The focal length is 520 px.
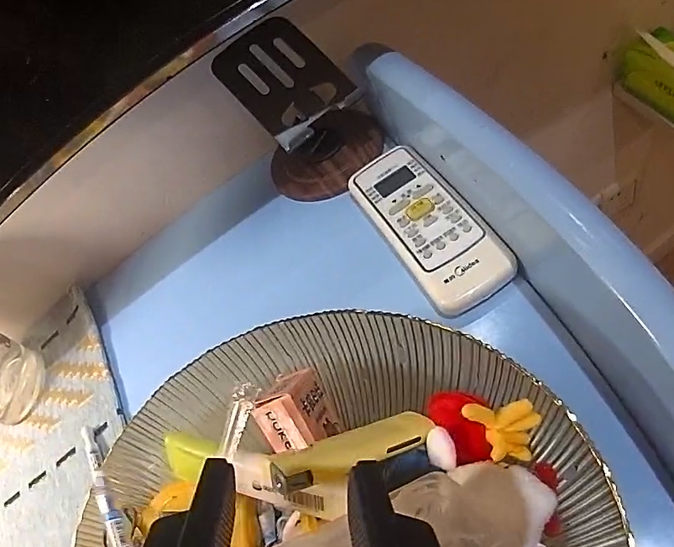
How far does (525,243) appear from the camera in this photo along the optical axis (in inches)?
10.17

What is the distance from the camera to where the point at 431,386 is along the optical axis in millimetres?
230

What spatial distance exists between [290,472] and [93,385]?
0.244 metres

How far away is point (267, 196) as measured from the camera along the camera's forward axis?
400 mm

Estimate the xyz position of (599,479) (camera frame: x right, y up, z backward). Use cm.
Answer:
(9.6, -7.0, -15.9)

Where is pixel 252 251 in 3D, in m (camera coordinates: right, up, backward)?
(-0.061, 0.017, -0.375)

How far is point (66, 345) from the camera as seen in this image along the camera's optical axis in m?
0.404

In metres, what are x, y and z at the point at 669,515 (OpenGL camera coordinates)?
(0.165, -0.108, -0.192)

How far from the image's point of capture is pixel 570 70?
49.9 centimetres

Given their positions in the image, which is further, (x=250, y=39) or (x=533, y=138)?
(x=533, y=138)

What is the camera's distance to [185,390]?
0.251 m

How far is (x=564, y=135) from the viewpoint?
0.569 meters

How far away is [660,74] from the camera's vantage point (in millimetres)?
462

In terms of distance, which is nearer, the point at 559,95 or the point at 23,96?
the point at 23,96

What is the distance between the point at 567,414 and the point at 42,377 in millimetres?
411

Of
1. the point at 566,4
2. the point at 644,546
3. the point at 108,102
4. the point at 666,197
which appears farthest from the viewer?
the point at 666,197

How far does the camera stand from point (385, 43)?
1.291ft

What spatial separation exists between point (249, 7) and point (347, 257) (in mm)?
172

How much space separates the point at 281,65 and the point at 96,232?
207 millimetres

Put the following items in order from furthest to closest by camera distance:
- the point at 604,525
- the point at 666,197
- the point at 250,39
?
the point at 666,197, the point at 250,39, the point at 604,525

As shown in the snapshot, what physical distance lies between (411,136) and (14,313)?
0.373m

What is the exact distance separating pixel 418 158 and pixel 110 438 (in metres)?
0.291

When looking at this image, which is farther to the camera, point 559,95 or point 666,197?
point 666,197
